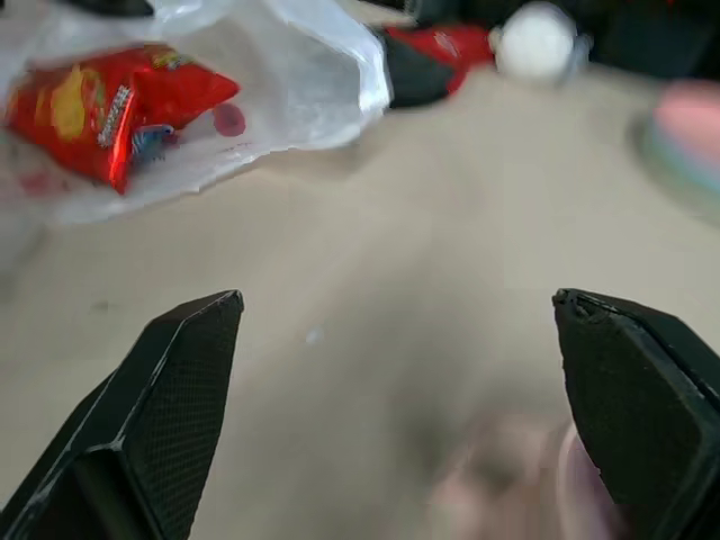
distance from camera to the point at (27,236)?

261 mm

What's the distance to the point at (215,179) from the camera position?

320 mm

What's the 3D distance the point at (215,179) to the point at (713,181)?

393 mm

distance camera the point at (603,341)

80 mm

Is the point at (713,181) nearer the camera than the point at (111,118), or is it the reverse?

the point at (111,118)

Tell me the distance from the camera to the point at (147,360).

66 mm

